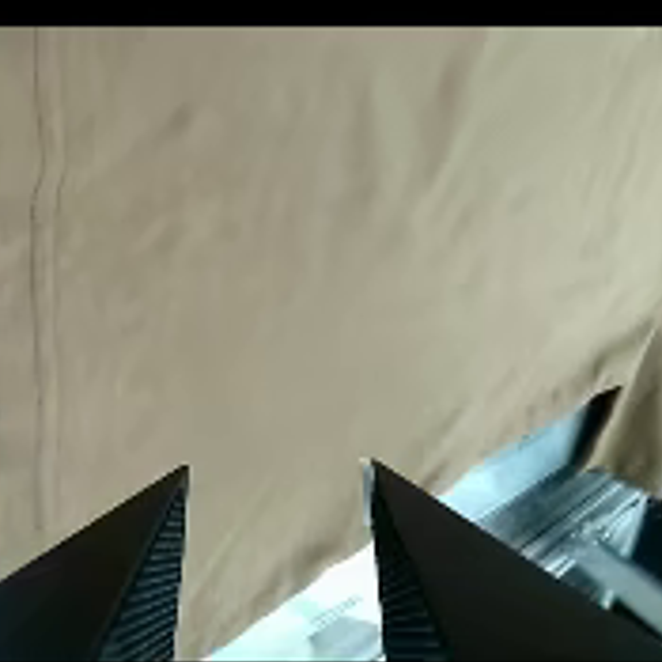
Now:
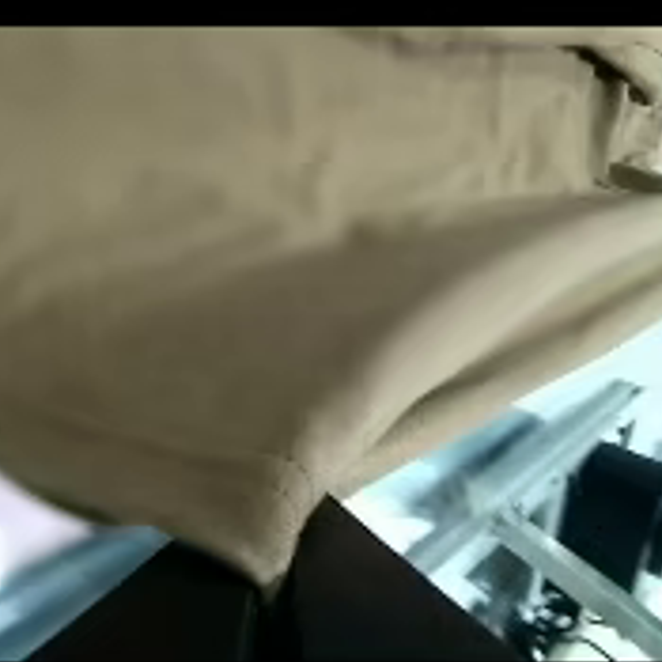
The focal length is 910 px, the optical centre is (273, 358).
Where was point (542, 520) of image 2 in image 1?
[620, 540]
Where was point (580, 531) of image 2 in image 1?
[656, 559]
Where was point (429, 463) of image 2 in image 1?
[516, 467]
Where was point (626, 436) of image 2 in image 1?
out of view
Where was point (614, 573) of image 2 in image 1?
out of view
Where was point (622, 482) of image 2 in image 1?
out of view
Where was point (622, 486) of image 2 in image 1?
out of view
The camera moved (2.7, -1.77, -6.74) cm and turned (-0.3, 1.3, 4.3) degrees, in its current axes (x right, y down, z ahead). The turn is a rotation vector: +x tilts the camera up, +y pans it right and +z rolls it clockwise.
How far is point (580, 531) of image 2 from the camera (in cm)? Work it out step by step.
Match in image 1: (656, 559)
Lens distortion: small
Without the rotation = (656, 559) rotated by (0.3, -1.3, -4.3) degrees = (645, 524)
Shift in x = 645 − 580 = 65 px
Pixels from centre = 645 − 273 = 372 px
Depth = (focal length × move right − pixels from centre × move ahead) / shift = (910 × 2.7 − 372 × (-6.74)) / 65 = (2457 − (-2507.28)) / 65 = 4964.28 / 65 = 76.4 cm
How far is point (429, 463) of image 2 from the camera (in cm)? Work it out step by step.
Match in image 1: (516, 467)
Lens distortion: small
Without the rotation = (516, 467) rotated by (0.3, -1.3, -4.3) degrees = (501, 444)
Shift in x = 501 − 429 = 72 px
Pixels from centre = 501 − 273 = 228 px
Depth = (focal length × move right − pixels from centre × move ahead) / shift = (910 × 2.7 − 228 × (-6.74)) / 72 = (2457 − (-1536.72)) / 72 = 3993.72 / 72 = 55.5 cm
